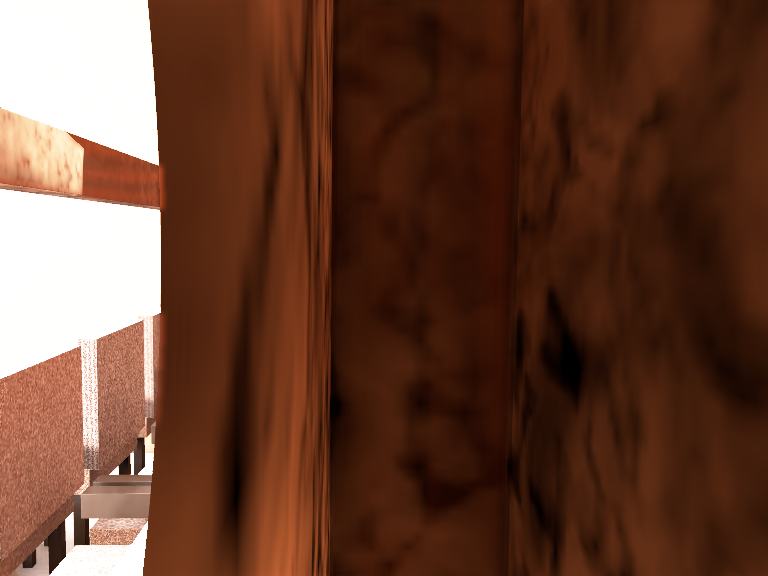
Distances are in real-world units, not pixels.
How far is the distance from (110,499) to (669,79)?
1.704 meters

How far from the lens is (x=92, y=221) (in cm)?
379.9

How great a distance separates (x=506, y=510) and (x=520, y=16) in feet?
0.529

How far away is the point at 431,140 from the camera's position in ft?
0.715

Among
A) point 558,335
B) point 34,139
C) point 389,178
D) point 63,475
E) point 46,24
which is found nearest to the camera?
point 558,335

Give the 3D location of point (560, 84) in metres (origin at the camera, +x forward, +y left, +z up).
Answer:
(0.177, -0.046, 0.053)

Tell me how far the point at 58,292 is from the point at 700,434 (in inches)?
163.85

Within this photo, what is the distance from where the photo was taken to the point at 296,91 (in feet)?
0.221

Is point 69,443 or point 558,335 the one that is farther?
point 69,443

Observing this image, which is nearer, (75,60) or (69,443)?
(69,443)

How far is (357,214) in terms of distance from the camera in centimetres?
21.8

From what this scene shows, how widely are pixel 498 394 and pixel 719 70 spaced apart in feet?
0.467

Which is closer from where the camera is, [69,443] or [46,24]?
[69,443]

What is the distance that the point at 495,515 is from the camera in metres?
0.229

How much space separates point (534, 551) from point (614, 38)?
0.140 m

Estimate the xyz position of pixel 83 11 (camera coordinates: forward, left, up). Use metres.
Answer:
(3.710, 1.639, 1.508)

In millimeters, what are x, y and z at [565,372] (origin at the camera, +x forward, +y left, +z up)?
(171, -46, -21)

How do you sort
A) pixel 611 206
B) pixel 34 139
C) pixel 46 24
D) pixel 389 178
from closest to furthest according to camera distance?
1. pixel 611 206
2. pixel 389 178
3. pixel 34 139
4. pixel 46 24

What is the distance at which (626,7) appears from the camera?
5.31 inches

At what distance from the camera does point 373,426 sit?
22.4 centimetres

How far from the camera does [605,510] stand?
0.144 metres

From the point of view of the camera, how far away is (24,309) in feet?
12.523

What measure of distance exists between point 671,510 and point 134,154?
401.6 centimetres
